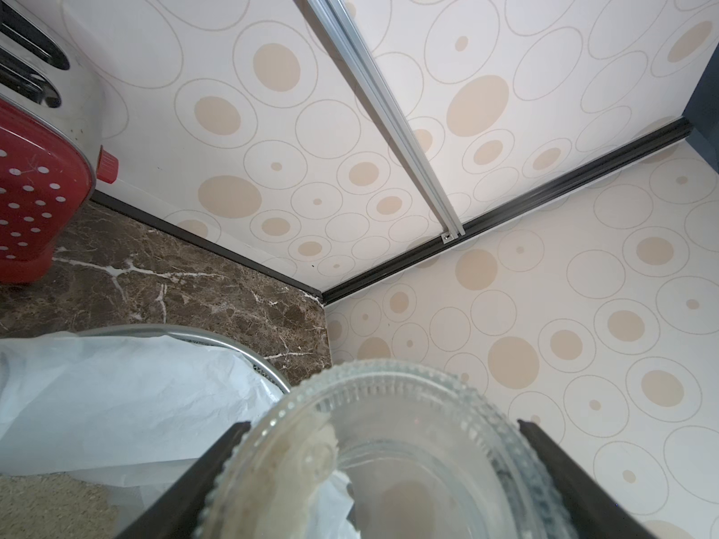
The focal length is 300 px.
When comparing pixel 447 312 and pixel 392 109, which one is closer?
pixel 392 109

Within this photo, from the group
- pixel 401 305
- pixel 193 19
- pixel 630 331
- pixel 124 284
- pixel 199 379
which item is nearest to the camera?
pixel 199 379

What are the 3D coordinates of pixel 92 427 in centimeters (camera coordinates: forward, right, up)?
(25.5, -20.9, -11.7)

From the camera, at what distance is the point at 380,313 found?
0.857 m

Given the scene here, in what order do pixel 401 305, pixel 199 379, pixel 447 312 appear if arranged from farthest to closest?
pixel 401 305, pixel 447 312, pixel 199 379

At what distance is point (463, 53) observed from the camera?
42.2cm

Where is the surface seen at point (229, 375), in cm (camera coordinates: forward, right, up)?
(23.9, -9.8, -7.6)

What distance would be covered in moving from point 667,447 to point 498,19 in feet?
2.316

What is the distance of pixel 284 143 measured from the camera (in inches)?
19.87

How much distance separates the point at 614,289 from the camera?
23.20 inches

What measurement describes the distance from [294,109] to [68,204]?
11.25 inches

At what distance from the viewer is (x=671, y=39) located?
0.450 meters

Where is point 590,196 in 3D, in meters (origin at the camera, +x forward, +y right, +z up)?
(0.671, 0.549, 0.161)

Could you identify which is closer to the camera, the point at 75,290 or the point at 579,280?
the point at 75,290

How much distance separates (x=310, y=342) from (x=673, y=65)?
89.4cm

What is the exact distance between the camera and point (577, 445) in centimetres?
54.4

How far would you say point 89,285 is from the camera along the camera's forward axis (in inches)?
16.75

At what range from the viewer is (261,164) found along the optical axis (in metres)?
0.531

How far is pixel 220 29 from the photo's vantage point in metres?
0.364

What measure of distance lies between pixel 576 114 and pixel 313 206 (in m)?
0.542

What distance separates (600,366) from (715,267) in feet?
0.901

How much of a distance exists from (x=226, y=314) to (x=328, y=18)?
1.562ft
